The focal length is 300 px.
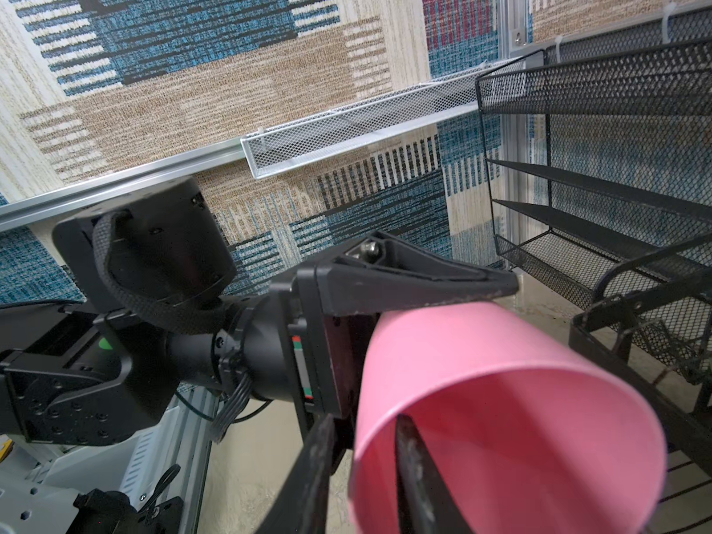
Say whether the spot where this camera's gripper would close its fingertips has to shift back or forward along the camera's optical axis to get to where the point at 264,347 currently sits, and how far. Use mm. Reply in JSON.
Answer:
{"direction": "forward", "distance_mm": 53}

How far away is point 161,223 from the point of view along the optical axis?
0.143m

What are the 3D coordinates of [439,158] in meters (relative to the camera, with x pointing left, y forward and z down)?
(-0.166, 0.585, -0.201)

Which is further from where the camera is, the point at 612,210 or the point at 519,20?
the point at 519,20

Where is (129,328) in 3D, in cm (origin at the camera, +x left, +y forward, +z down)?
(12.0, 16.3, 3.1)

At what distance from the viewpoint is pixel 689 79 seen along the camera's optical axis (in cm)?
21.3

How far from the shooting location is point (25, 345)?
0.159 meters

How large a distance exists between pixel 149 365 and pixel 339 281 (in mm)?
127

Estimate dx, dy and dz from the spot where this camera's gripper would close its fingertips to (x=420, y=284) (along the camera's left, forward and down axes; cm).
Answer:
(-2.4, 2.3, -4.3)

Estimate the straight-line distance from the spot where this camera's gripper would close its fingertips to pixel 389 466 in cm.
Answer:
2.4

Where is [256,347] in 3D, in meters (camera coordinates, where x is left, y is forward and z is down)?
(0.049, 0.150, 0.037)

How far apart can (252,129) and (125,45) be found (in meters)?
0.177

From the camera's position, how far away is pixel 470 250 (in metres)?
0.691

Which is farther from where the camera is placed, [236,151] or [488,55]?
[488,55]

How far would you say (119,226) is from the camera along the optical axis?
134 millimetres

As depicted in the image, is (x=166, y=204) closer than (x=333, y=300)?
No

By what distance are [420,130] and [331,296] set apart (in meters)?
0.521

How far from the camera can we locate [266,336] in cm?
14.9

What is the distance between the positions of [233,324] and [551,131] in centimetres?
60.8

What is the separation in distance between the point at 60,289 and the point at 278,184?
0.386 m

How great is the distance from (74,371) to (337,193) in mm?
454

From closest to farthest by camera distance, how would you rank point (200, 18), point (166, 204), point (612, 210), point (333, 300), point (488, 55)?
point (333, 300) < point (166, 204) < point (200, 18) < point (612, 210) < point (488, 55)

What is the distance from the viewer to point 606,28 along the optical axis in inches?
14.24

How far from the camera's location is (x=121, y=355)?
161 millimetres

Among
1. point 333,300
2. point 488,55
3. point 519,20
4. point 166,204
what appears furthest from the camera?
point 488,55

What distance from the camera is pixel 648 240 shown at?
16.71 inches

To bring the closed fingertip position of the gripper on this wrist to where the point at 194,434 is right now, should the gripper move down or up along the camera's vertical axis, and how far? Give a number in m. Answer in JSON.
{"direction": "down", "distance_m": 0.222}
